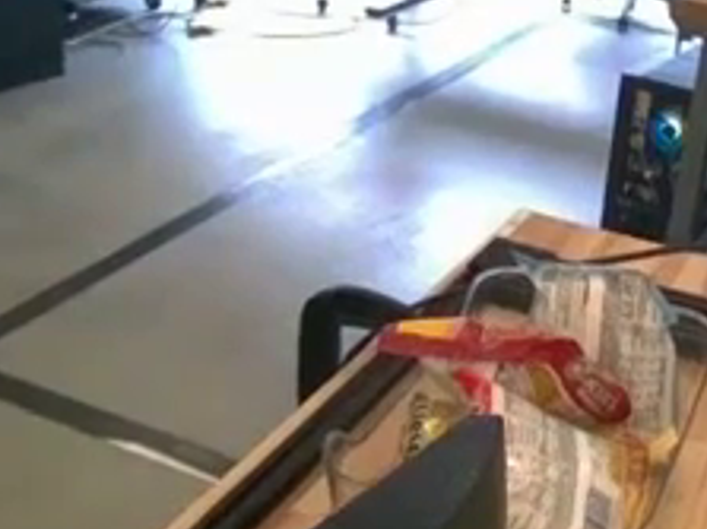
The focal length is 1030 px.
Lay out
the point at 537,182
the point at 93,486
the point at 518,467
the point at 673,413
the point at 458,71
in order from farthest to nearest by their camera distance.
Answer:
the point at 458,71, the point at 537,182, the point at 93,486, the point at 673,413, the point at 518,467

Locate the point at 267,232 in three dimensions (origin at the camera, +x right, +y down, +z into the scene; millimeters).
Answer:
(-214, -85, 2916)

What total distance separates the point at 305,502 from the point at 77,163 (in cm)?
279.8

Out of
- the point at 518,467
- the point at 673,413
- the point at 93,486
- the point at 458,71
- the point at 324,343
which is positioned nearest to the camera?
the point at 518,467

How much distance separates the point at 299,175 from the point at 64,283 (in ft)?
2.823

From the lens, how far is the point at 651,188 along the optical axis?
263.4cm

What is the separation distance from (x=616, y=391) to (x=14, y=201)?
268.1cm

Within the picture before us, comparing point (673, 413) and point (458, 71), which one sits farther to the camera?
point (458, 71)

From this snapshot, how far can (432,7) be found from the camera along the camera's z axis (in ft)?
16.352

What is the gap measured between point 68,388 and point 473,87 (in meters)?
2.244

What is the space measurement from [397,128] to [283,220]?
2.567 feet

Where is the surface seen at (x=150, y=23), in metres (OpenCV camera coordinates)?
(-0.806, -1.001, 4.578)

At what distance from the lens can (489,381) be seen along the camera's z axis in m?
0.556

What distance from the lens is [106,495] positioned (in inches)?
77.55

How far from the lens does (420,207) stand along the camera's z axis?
10.064ft

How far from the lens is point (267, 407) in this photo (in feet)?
7.237

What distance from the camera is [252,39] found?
14.665 feet

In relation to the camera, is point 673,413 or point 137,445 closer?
point 673,413

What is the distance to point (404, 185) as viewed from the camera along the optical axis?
10.521 ft

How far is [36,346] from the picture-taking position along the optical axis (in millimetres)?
2419

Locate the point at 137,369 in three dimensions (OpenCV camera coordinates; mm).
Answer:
(-439, 224, 2336)

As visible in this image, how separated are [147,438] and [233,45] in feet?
8.395
